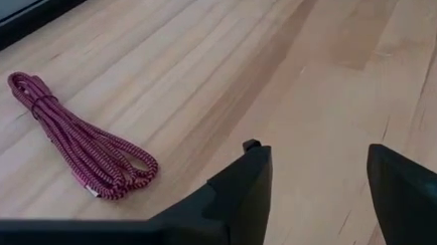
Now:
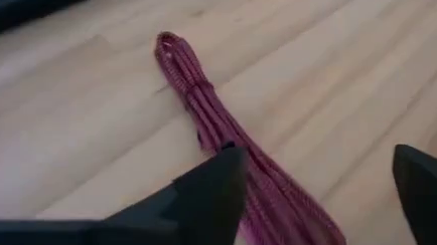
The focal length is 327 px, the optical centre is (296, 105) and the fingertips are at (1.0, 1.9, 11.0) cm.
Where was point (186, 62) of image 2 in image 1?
[32, 87]
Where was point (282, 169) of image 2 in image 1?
[107, 132]
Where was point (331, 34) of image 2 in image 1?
[161, 39]
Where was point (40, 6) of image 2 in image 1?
out of view
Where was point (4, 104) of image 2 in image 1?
out of view
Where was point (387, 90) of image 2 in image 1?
[200, 64]
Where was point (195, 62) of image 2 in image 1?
[41, 86]
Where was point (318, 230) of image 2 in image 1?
[135, 162]
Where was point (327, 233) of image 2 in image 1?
[143, 162]
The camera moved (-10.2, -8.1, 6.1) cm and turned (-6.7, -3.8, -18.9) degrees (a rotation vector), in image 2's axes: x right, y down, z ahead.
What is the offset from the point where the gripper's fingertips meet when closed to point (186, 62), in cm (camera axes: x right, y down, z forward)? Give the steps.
In image 1: (32, 87)
Lens distortion: small
With the camera's turn undone = (32, 87) rotated by (6.7, 3.8, 18.9) degrees = (84, -29)
Disparity in x = 84 - 186 = -102 px
Pixels from centre = 84 - 296 = -212 px
Depth = (focal length · move right - pixels from centre · move ahead) / disparity = (327 · (-10.2) - (-212) · 6.1) / (-102) = (-3335.4 - (-1293.2)) / (-102) = -2042.2 / (-102) = 20.0 cm
Right of the camera = (x - centre x) · depth / focal length = (186 - 296) · 20.0 / 327 = -6.7 cm
Down from the camera = (y - centre y) · depth / focal length = (62 - 105) · 20.0 / 327 = -2.6 cm
Offset = (right, down, depth) - fingertips = (-6.7, -2.6, 20.0) - (1.0, 1.9, 11.0) = (-7.7, -4.5, 9.0) cm
Between the fingers? no
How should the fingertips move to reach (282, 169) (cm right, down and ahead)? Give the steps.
In image 1: (107, 132)
Lens distortion: small
With the camera's turn undone = (107, 132) rotated by (6.7, 3.8, 18.9) degrees = (141, 37)
Disparity in x = 141 - 282 = -141 px
Pixels from centre = 141 - 296 = -155 px
Depth = (focal length · move right - pixels from centre · move ahead) / disparity = (327 · (-10.2) - (-155) · 6.1) / (-141) = (-3335.4 - (-945.5)) / (-141) = -2389.9 / (-141) = 16.9 cm
Right of the camera = (x - centre x) · depth / focal length = (282 - 296) · 16.9 / 327 = -0.7 cm
Down from the camera = (y - centre y) · depth / focal length = (169 - 105) · 16.9 / 327 = 3.3 cm
Offset = (right, down, depth) - fingertips = (-0.7, 3.3, 16.9) - (1.0, 1.9, 11.0) = (-1.7, 1.4, 5.9) cm
Between the fingers? no
